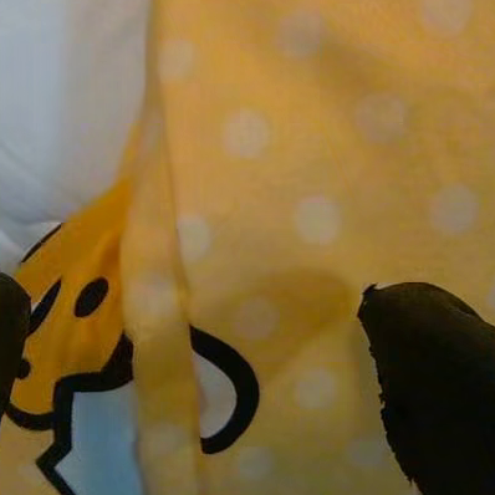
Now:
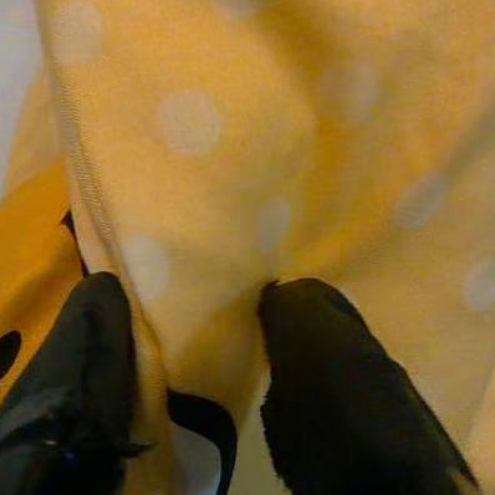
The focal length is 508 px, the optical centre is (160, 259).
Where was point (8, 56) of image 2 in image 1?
[128, 75]
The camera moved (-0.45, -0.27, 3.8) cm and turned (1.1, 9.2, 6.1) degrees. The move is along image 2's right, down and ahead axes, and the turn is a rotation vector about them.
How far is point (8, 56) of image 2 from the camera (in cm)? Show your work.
In image 1: (128, 75)
Lens distortion: small
Corrected for the turn = (128, 75) rotated by (-1.1, -9.2, -6.1) degrees = (26, 90)
Disparity in y = 90 - 56 = 34 px
Pixels from centre = 90 - 259 = -169 px
Depth = (focal length * move down - pixels from centre * move ahead) / disparity = (508 * (-0.27) - (-169) * 3.8) / 34 = (-137.16 - (-642.2)) / 34 = 505.04 / 34 = 14.9 cm
